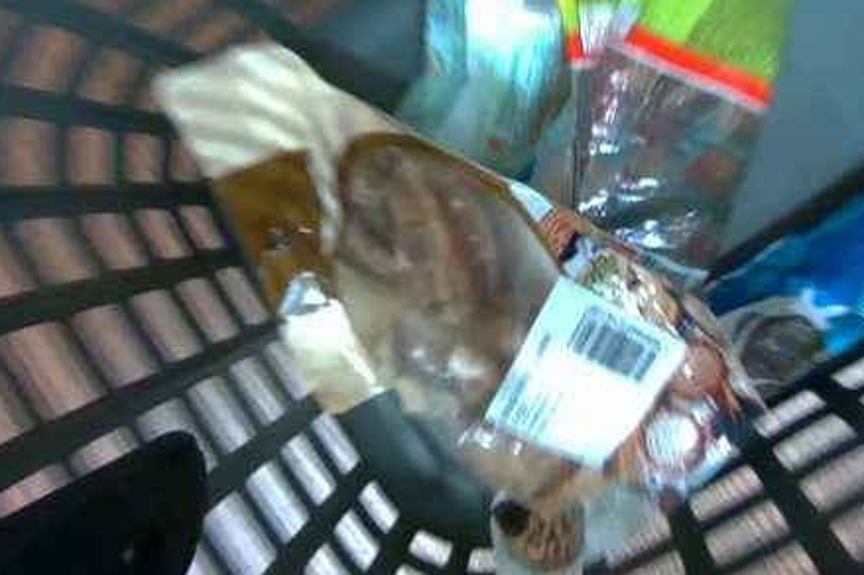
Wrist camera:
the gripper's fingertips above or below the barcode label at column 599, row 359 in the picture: below
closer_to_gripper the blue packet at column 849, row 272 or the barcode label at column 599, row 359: the barcode label
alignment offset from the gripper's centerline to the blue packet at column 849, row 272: right: 0.118 m; down: 0.040 m
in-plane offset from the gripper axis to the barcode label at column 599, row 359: right: 0.021 m; down: 0.042 m
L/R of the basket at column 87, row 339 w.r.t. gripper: left
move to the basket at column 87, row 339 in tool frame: left: 0.130 m; down: 0.035 m; forward: 0.085 m
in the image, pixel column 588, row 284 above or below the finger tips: above
